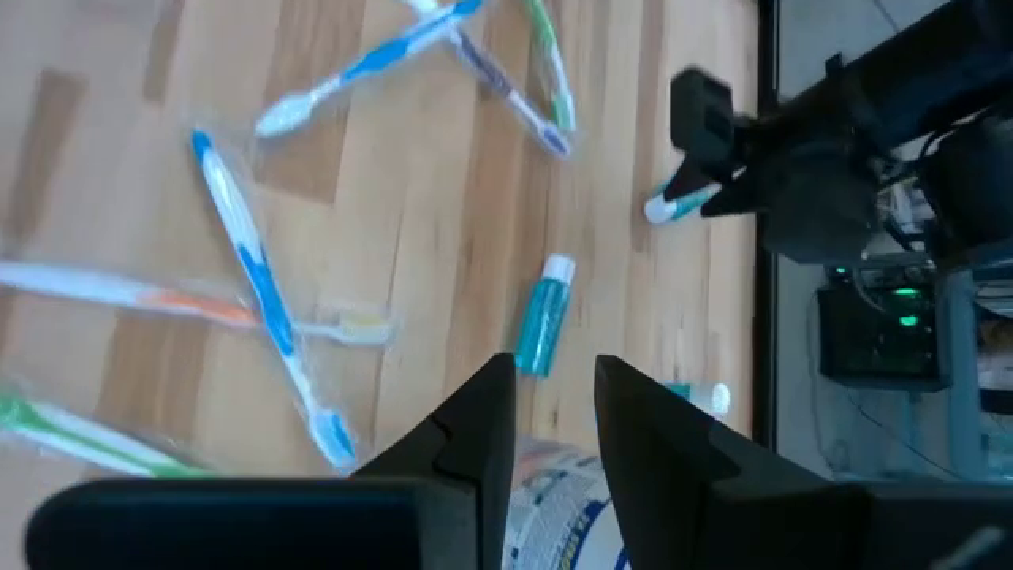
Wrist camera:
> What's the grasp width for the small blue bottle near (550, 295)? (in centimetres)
3.0 centimetres
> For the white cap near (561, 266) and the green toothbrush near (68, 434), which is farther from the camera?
the white cap
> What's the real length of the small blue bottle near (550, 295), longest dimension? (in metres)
0.089 metres
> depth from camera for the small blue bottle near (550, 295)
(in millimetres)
374 millimetres
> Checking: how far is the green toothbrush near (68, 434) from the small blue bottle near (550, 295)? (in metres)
0.275 metres
